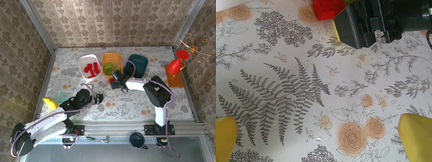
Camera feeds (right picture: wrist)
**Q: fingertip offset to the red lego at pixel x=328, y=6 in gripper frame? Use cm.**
right 2.1 cm, up 4.2 cm and forward 20.3 cm

